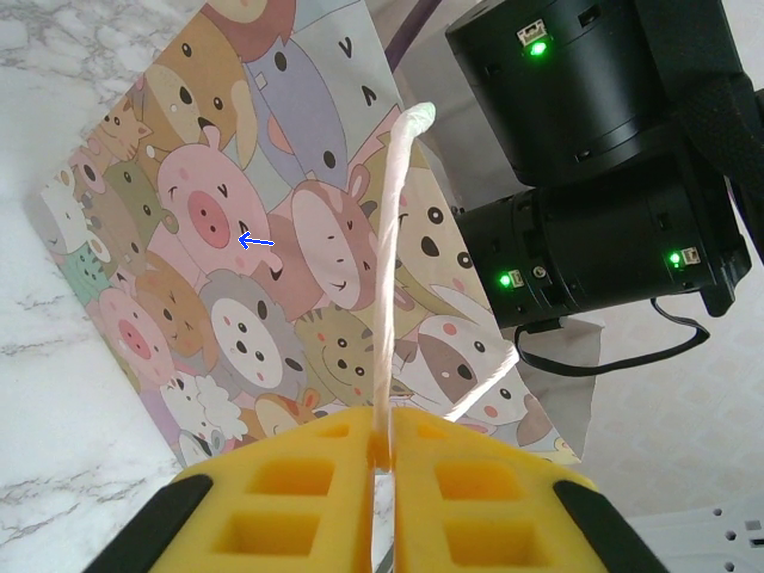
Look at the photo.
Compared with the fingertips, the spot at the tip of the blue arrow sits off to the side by 2.4 in left.
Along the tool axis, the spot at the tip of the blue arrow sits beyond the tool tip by 4.3 in.
